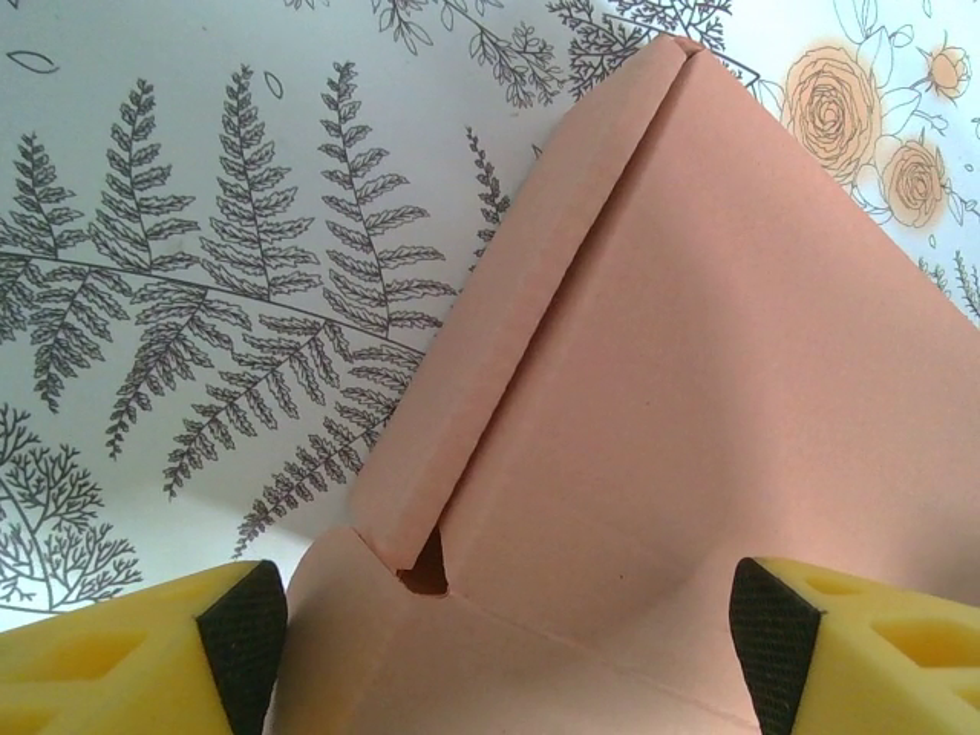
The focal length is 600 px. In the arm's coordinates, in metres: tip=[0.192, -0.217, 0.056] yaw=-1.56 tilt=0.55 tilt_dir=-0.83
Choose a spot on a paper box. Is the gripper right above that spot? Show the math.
Paper box: at (692, 371)
Spot straight below the gripper: (506, 586)
Error right in the picture ~ 0.035 m
Error up in the picture ~ 0.033 m
Picture right, in the arm's axes = (cos(yaw), sin(yaw)) = (cos(-1.56), sin(-1.56)) = (0.011, -1.000)
Picture up, in the arm's axes = (-sin(yaw), cos(yaw)) = (1.000, 0.011)
Move = error right * picture right + error up * picture up = 0.035 * (0.011, -1.000) + 0.033 * (1.000, 0.011) = (0.033, -0.035) m
Target = tip + move = (0.192, -0.217) + (0.033, -0.035) = (0.225, -0.252) m
Distance to move = sqrt(0.033**2 + (-0.035)**2) = 0.048 m
Lined up (within 0.02 m)? 0.048 >= 0.02, so no
